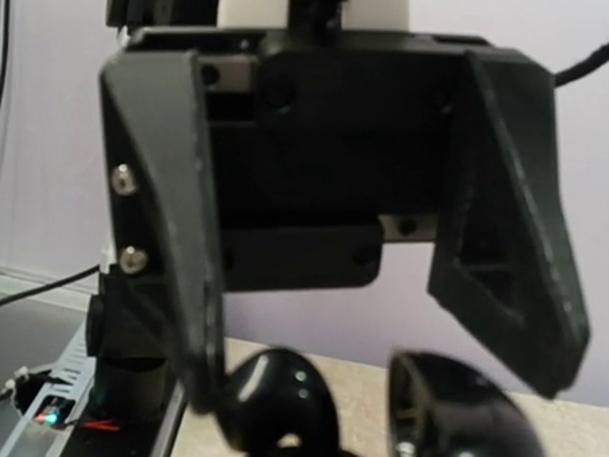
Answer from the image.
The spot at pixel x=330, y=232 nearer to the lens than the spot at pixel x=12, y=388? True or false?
true
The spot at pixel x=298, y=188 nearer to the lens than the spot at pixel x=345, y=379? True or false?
true
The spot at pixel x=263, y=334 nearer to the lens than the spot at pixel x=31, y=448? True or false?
false
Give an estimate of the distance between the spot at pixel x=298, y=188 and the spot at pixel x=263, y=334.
0.654 m
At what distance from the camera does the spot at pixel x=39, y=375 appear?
0.621 m
